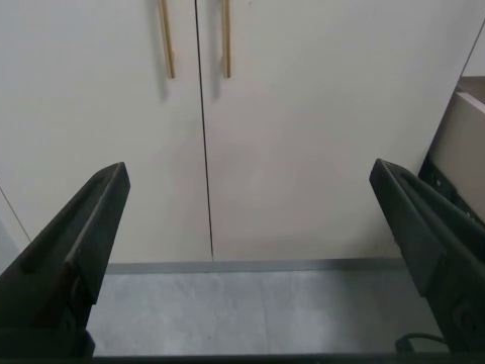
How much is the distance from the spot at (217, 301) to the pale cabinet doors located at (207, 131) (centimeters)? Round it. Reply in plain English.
Best guess: 46 centimeters.
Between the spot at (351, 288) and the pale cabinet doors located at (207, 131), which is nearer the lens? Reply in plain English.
The pale cabinet doors located at (207, 131) is closer to the camera.
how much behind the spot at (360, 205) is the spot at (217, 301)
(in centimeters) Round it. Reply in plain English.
Approximately 11 centimeters.
